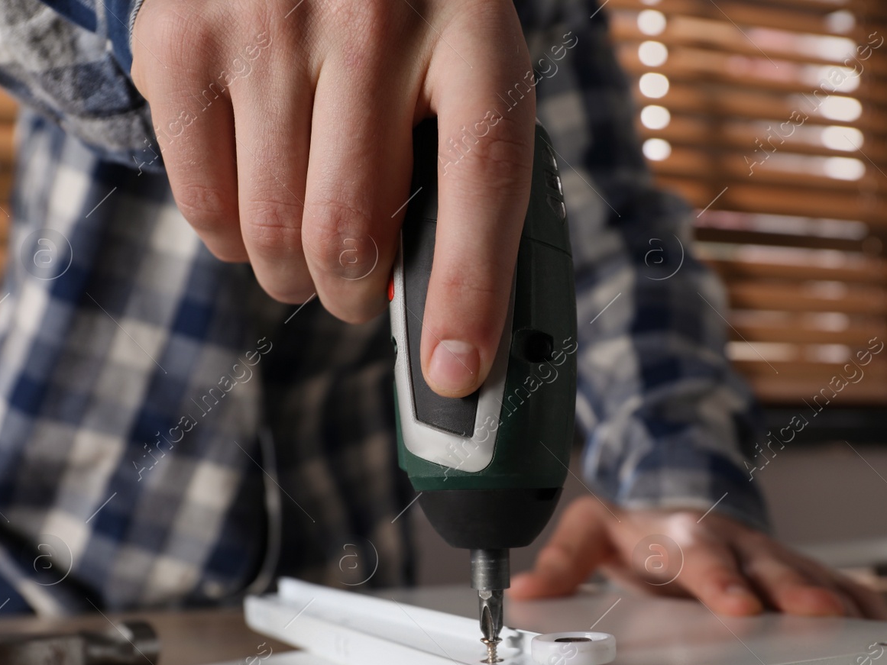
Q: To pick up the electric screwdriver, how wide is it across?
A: 46 mm
